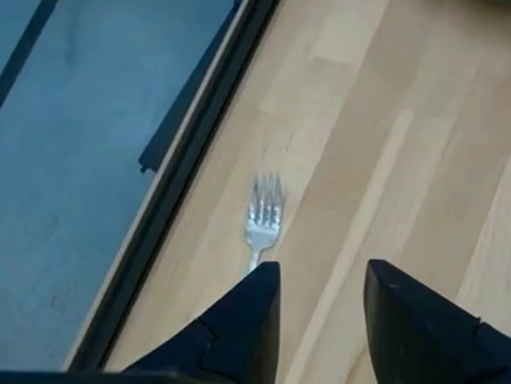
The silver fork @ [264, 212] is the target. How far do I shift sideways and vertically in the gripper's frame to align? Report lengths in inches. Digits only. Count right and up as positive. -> (-1.0, -3.5)
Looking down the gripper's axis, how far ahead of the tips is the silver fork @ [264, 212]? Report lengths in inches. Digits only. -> 10.9
